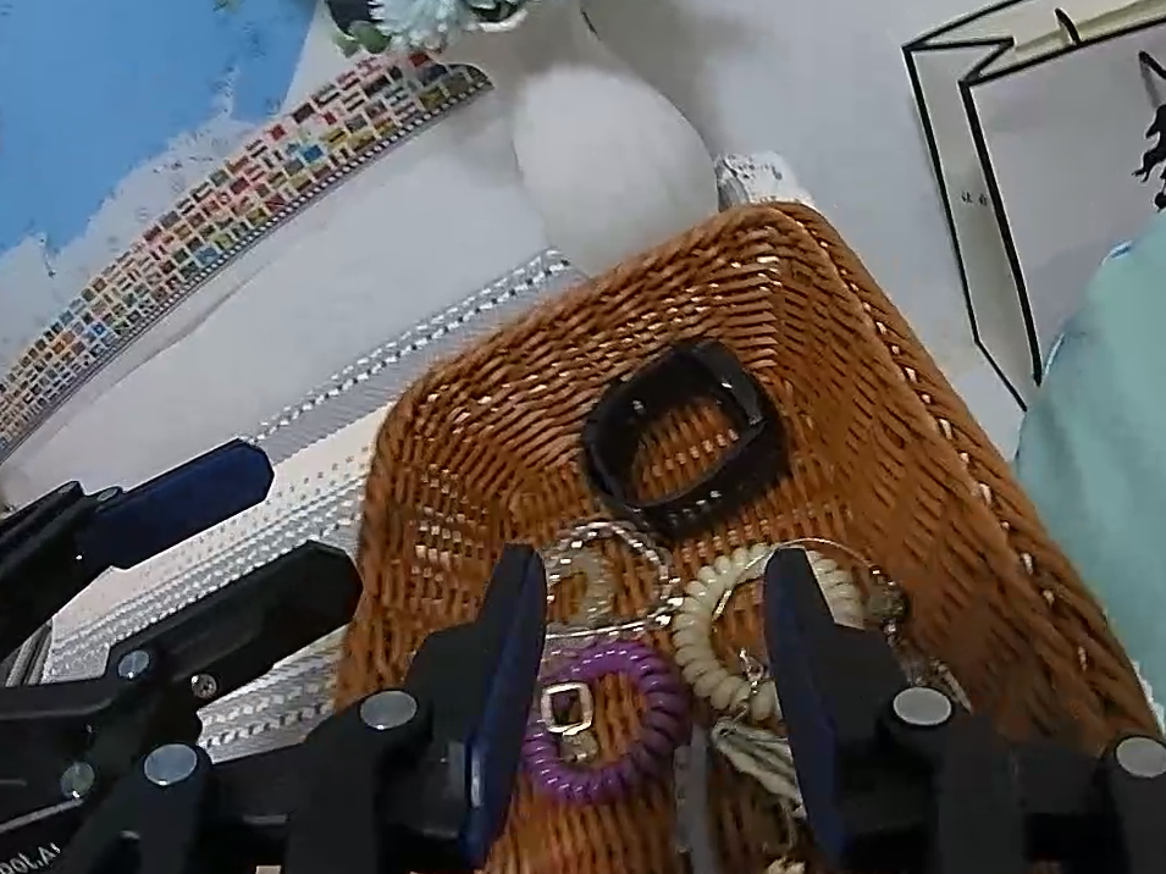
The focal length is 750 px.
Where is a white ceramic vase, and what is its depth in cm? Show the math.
Location: (613, 166)
Endpoints: (518, 163), (654, 89)
Apparent size = √((654 - 518)² + (163 - 89)²) = 155 px
Physical size ≈ 7.5 cm
Depth = focal length · physical size / apparent size = 750 · 7.5 / 155 = 36.3 cm
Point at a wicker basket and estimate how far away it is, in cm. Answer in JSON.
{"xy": [891, 475], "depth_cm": 19.9}
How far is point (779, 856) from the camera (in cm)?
15.5
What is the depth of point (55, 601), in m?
0.146
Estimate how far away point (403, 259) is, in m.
0.484
